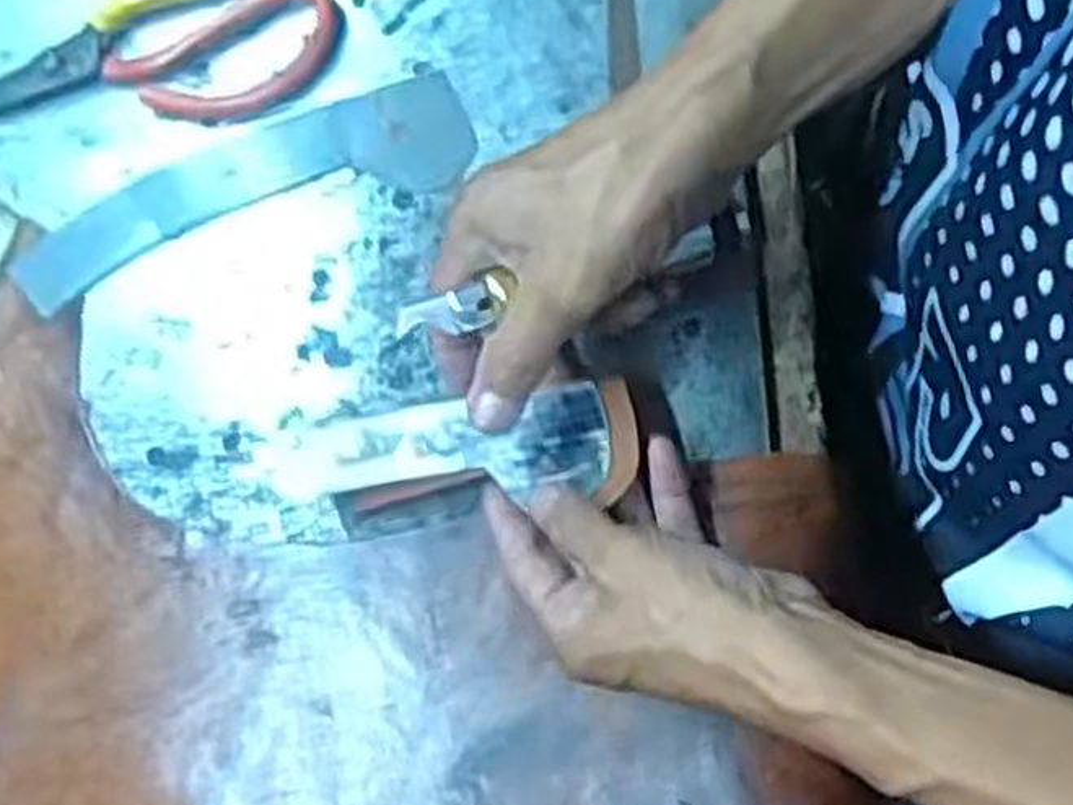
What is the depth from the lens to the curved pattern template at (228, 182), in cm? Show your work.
Edge pixels: (16, 264), (469, 120)
True span parallel to the image plane ~ 20.4 cm
Apparent span = sqrt((469 - 16)**2 + (264 - 120)**2) = 475 px
Focal length ~ 1210 px
Depth = focal length * true span / apparent span = 1210 * 20.4 / 475 = 52.0 cm
